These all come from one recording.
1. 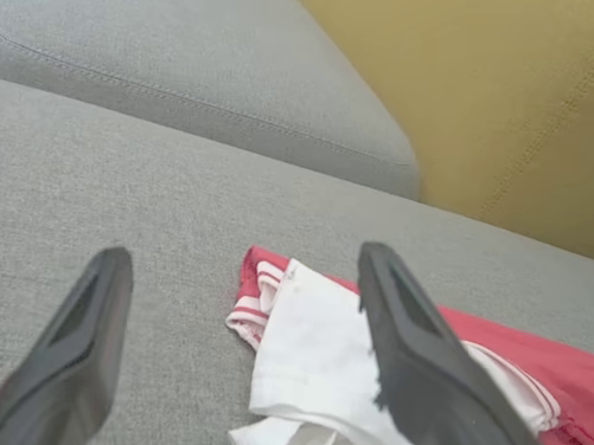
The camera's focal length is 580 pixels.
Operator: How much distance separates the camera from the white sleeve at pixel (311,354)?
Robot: 239 mm.
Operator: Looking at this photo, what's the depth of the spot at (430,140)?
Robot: 815 mm.
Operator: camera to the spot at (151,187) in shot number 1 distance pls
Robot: 329 mm.
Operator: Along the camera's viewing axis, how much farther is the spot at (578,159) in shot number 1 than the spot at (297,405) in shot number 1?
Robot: 477 mm.
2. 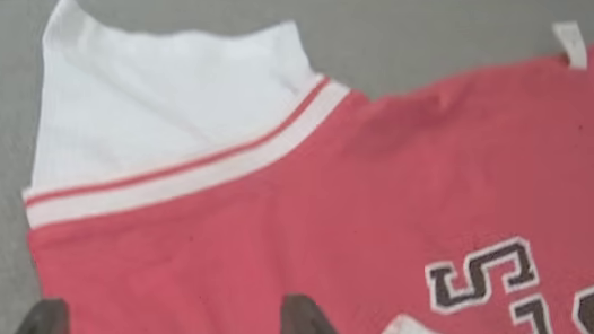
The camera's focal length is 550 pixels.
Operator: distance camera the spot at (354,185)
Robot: 259 mm.
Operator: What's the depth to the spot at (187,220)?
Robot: 212 mm.
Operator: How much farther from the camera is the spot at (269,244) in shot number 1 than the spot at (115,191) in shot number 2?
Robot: 126 mm.
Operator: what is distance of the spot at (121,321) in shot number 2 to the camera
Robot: 175 mm.
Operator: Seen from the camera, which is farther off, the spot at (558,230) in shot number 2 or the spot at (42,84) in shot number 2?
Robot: The spot at (558,230) in shot number 2.
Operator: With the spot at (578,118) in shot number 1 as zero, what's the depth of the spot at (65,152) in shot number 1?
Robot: -348 mm.
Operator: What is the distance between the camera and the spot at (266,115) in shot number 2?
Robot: 267 mm.
